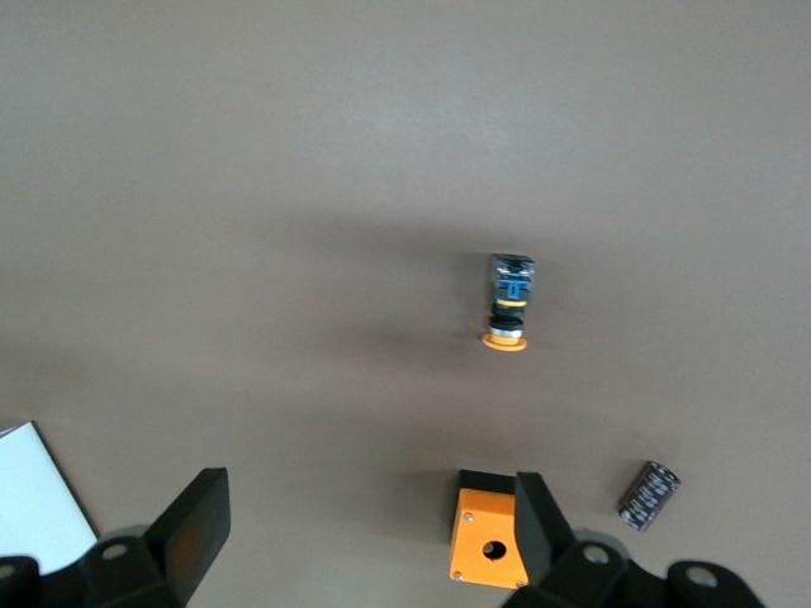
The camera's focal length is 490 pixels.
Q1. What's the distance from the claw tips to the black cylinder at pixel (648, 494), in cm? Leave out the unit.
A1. 40.1

